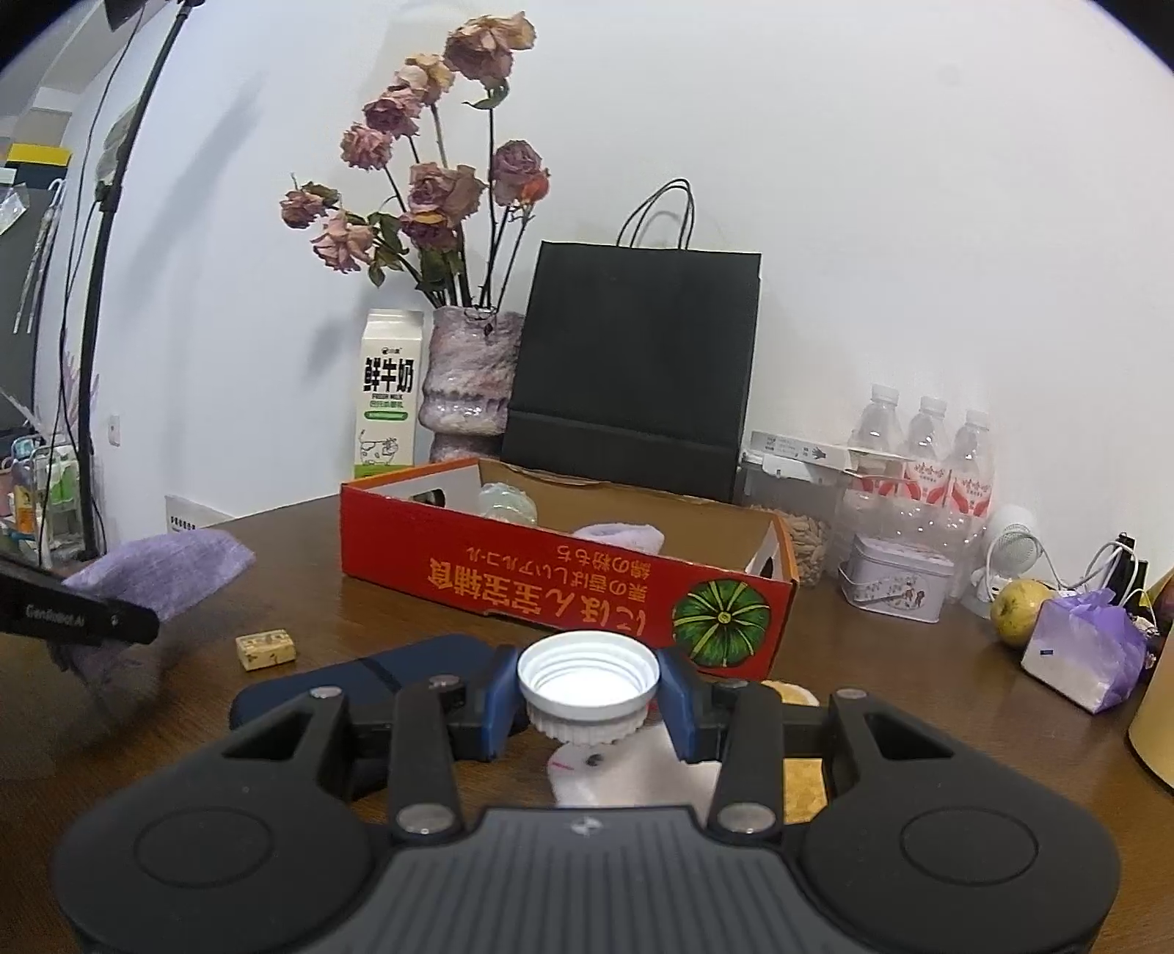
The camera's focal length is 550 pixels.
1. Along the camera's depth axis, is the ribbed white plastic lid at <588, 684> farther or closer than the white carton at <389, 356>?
closer
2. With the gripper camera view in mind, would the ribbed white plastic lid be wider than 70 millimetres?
no
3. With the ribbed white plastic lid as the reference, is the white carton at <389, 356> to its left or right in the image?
left
